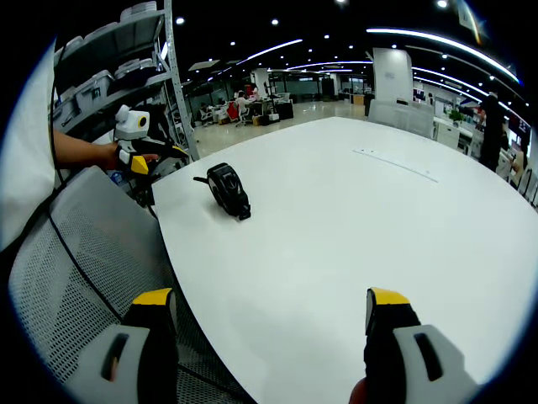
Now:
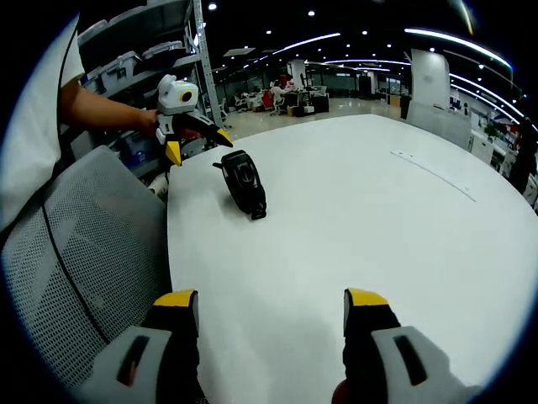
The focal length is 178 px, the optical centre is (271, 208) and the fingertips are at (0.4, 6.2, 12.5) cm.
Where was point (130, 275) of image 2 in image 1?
[136, 284]
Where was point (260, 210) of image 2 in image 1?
[245, 211]
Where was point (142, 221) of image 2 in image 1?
[138, 234]
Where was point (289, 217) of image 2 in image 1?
[271, 215]
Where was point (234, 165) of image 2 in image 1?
[220, 175]
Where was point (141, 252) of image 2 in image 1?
[143, 262]
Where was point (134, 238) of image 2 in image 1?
[134, 249]
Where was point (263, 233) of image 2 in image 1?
[251, 230]
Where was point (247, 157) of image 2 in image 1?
[230, 168]
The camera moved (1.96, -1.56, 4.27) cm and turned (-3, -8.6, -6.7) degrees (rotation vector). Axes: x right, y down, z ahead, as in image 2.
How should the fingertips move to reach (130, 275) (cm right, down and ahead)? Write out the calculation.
In image 1: (136, 284)
Lens distortion: too large to triangulate
Depth by eye ≈ 16.0 cm
Right of the camera ≈ -17.8 cm
Down from the camera ≈ 8.4 cm
Offset = (right, down, depth) − fingertips = (-17.8, 8.4, 16.0) − (0.4, 6.2, 12.5) = (-18.2, 2.2, 3.5) cm
Between the fingers? no
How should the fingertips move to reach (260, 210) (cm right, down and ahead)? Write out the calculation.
In image 1: (245, 211)
Lens distortion: too large to triangulate
Depth by eye ≈ 26.5 cm
Right of the camera = (x − centre x) × depth / focal length = (260 − 271) × 26.5 / 178 = -1.6 cm
Down from the camera = (y − centre y) × depth / focal length = (210 − 208) × 26.5 / 178 = 0.3 cm
Offset = (right, down, depth) − fingertips = (-1.6, 0.3, 26.5) − (0.4, 6.2, 12.5) = (-2.0, -5.9, 14.0) cm
Between the fingers? no
